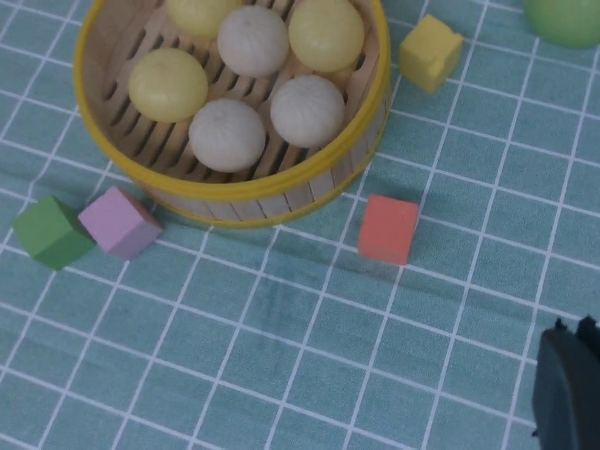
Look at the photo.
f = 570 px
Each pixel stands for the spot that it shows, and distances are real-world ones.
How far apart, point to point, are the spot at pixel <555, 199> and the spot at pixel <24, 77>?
468 mm
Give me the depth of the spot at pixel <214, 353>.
408 mm
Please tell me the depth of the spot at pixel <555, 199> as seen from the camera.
412 mm
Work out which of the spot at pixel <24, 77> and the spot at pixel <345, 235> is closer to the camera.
the spot at pixel <345, 235>
